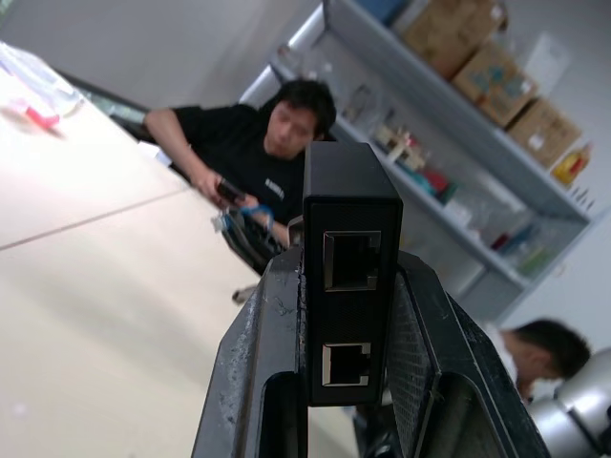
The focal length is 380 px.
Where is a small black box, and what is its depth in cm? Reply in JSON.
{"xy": [353, 205], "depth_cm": 7.7}
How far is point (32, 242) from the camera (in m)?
0.303
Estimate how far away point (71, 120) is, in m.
0.558
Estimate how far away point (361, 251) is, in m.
0.080
